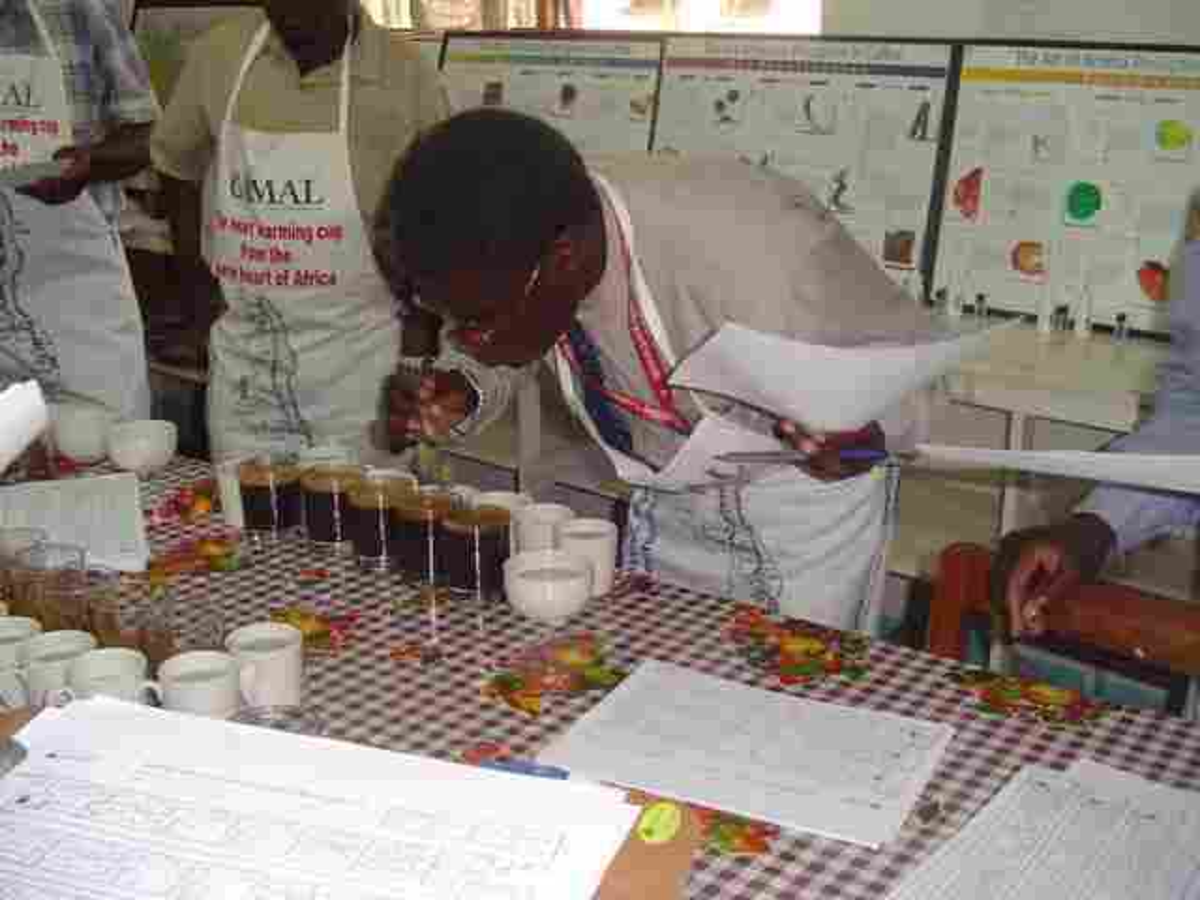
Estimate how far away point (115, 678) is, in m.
1.40
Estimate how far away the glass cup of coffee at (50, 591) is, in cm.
162.5
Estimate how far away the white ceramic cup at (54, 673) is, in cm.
144.0
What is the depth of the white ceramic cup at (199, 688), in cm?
138.3
